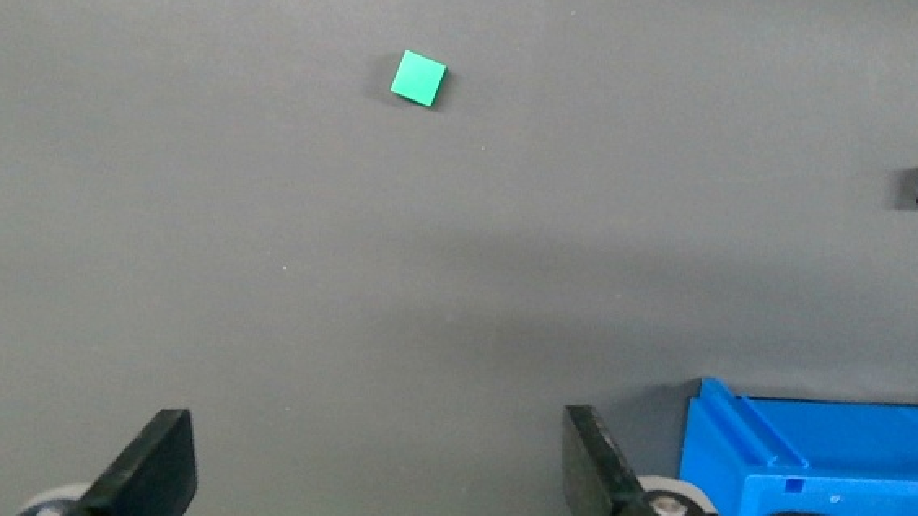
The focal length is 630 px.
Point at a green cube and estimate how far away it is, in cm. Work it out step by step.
Location: (417, 82)
Opposite edges: (398, 70), (439, 87)
Apparent size = √((439 − 398)² + (87 − 70)²) = 44 px
True size ≈ 3.7 cm
Distance = focal length × true size ÷ apparent size = 630 × 3.7 ÷ 44 = 53.0 cm
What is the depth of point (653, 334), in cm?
58.7
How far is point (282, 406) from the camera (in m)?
0.615
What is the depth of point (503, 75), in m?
0.541
